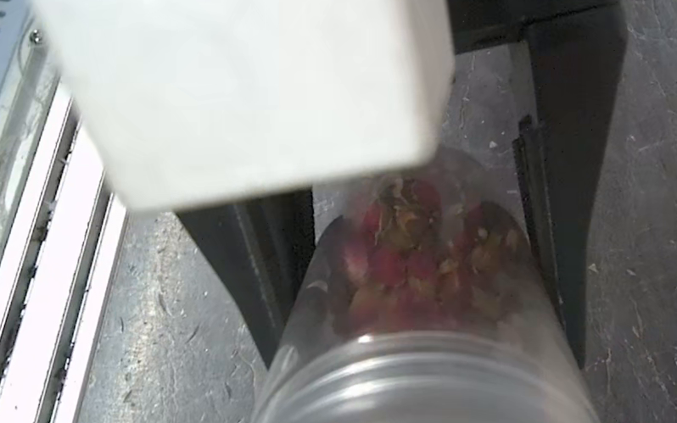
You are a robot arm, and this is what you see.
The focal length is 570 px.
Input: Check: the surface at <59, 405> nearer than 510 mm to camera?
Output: Yes
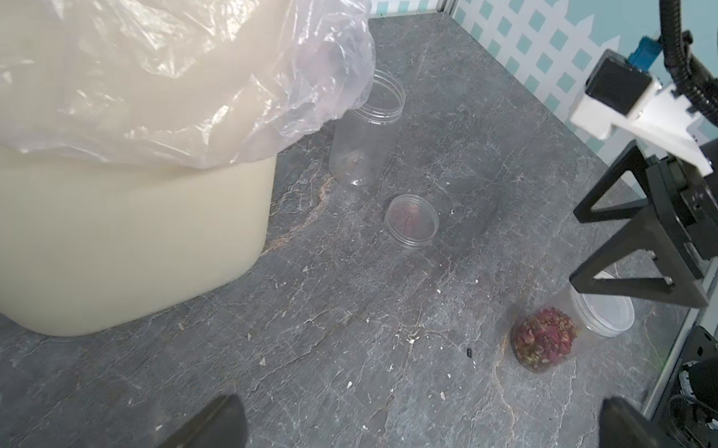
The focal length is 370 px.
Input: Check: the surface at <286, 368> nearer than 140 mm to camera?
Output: No
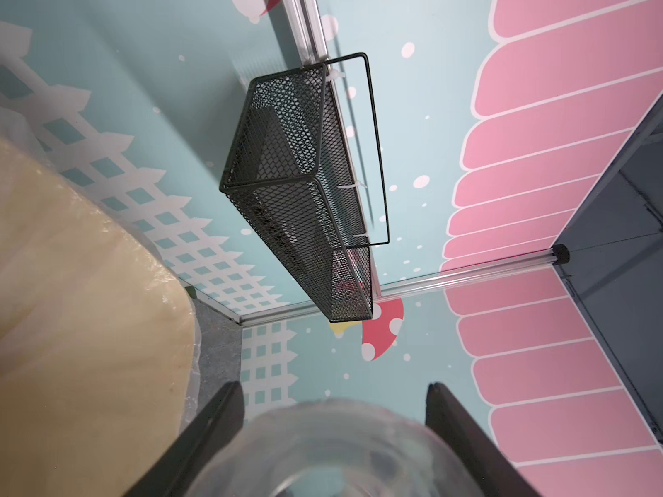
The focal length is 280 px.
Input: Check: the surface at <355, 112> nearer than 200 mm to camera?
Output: No
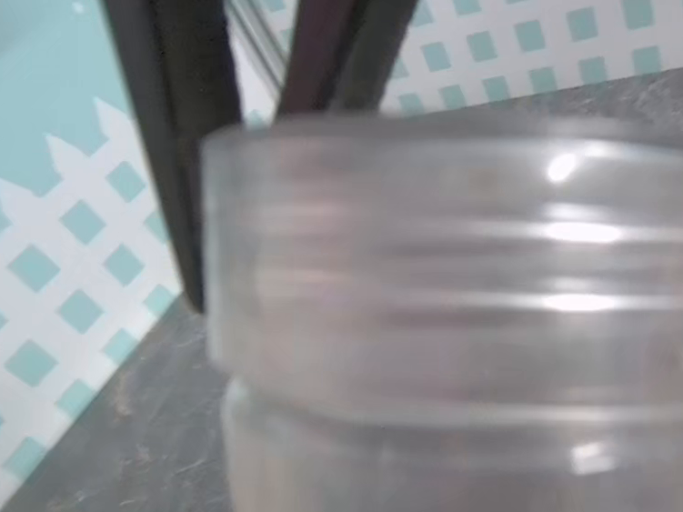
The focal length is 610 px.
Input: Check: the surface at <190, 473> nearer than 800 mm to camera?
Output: Yes
